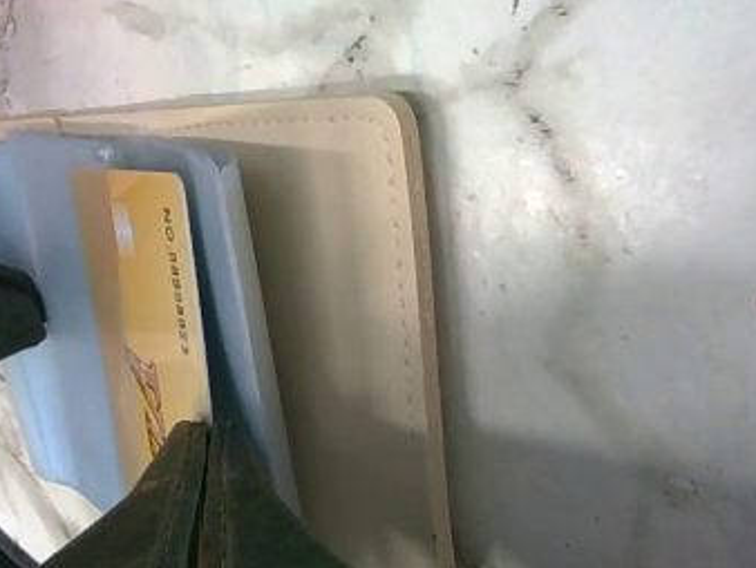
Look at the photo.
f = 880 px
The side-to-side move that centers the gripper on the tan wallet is 1.8cm to the right.
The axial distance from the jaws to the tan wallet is 2.2cm.
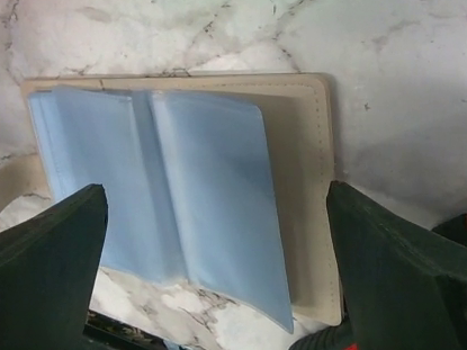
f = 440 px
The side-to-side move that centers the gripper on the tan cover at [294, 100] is 2.8cm to the right.
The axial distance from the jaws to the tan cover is 2.8cm.
